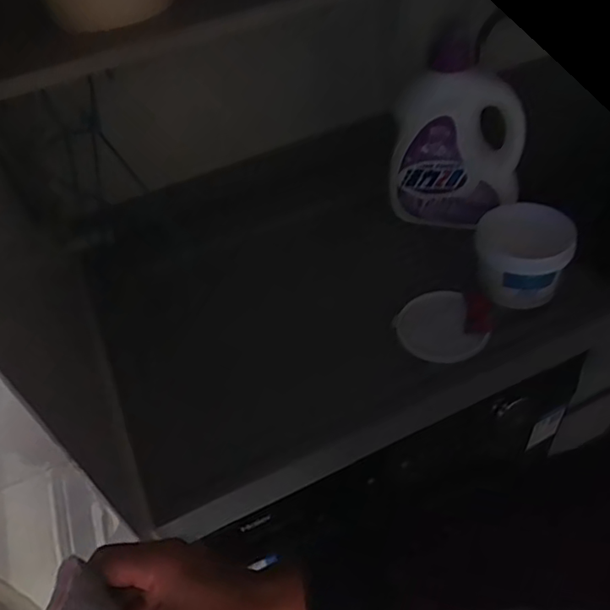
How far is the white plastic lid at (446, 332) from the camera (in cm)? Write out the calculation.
Edges: (395, 330), (490, 331)
Physical size ~ 12.9 cm
Size in pixels = sqrt((490 - 395)**2 + (331 - 330)**2) = 95 px
Focal length ~ 600 px
Distance = focal length * physical size / size in pixels = 600 * 12.9 / 95 = 81.5 cm
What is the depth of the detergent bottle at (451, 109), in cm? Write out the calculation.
Edges: (456, 28), (432, 225)
Physical size ~ 29.5 cm
Size in pixels = sqrt((456 - 432)**2 + (225 - 28)**2) = 198 px
Distance = focal length * physical size / size in pixels = 600 * 29.5 / 198 = 89.4 cm
